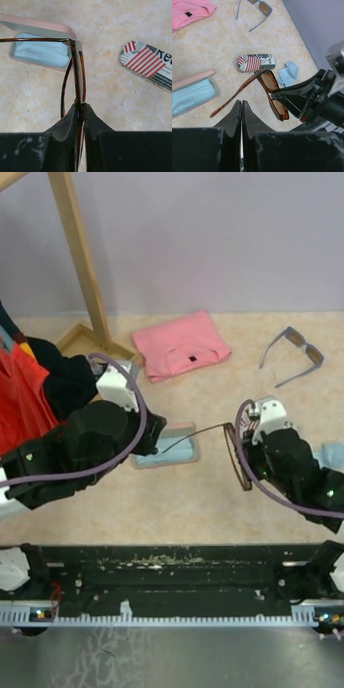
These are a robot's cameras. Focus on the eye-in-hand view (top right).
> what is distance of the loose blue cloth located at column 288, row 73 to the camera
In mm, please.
Around 578 millimeters.
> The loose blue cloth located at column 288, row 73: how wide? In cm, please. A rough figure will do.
Around 8 centimeters.
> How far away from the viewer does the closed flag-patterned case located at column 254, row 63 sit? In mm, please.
Around 500 millimeters.
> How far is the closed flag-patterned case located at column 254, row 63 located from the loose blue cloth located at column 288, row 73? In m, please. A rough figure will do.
Around 0.17 meters.
